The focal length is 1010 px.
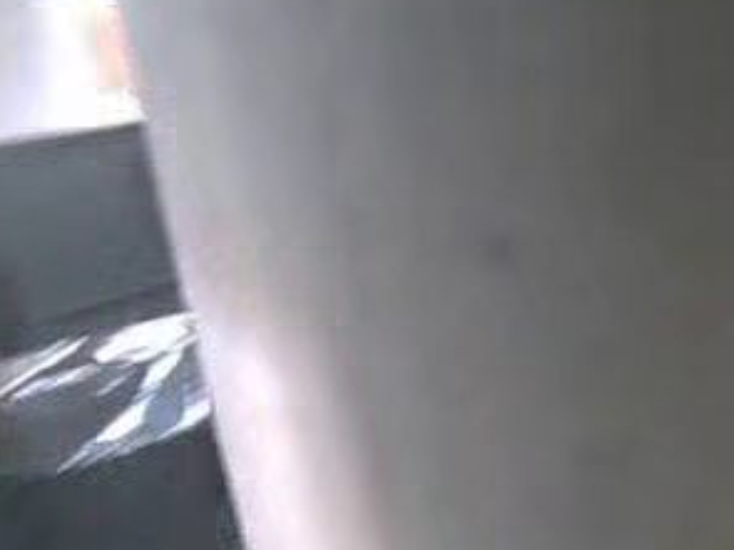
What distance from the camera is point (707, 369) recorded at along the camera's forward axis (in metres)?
0.046

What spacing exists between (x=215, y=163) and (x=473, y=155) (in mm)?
16

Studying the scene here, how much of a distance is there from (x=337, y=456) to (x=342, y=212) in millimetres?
15

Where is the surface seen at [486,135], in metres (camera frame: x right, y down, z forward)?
(0.005, -0.006, 0.045)

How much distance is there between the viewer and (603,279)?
0.046 metres

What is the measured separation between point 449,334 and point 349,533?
0.053 feet

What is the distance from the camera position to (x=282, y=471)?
0.061 metres

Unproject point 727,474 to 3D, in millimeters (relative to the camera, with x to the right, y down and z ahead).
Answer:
(18, 10, 48)

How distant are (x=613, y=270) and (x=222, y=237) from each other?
0.022 m

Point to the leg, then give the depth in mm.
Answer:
[697,237], 44 mm

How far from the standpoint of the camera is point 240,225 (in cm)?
5.5

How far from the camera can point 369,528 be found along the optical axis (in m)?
0.058

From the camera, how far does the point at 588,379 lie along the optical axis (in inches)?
1.90

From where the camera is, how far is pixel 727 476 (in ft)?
0.159

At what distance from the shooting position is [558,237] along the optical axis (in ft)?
0.150
